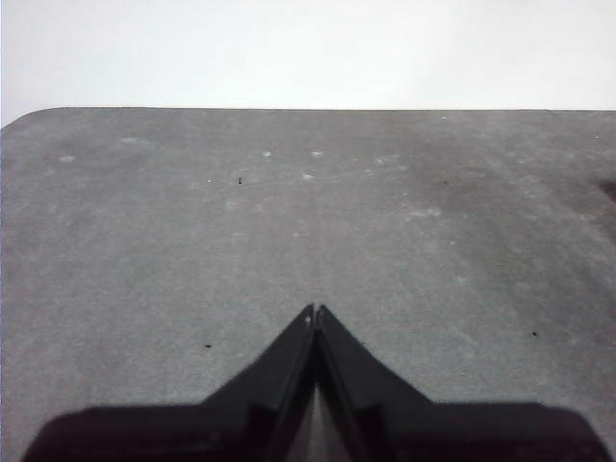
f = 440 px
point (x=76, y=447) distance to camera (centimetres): 5
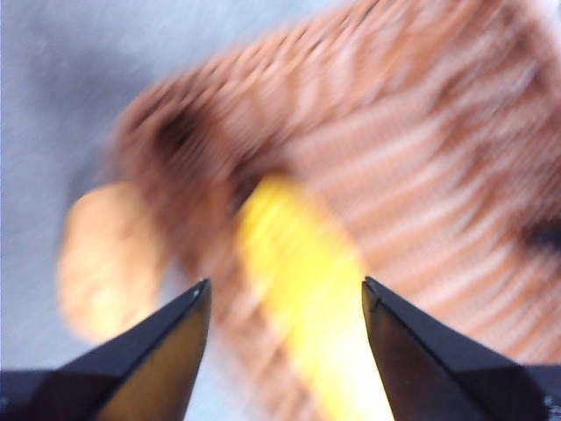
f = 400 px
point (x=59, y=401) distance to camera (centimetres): 8
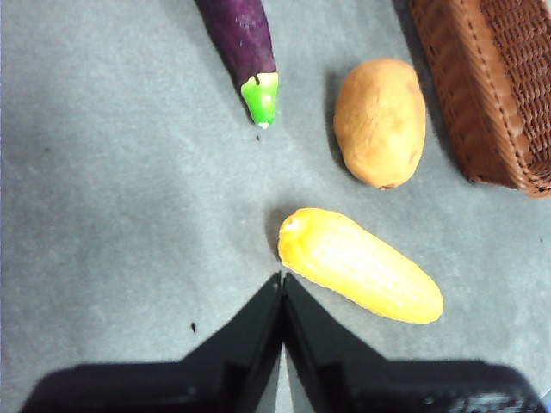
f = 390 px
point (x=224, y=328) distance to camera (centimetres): 9
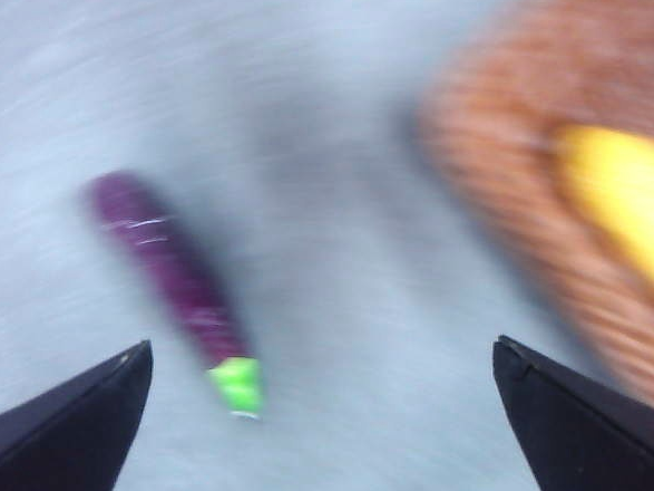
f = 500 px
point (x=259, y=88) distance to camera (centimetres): 39
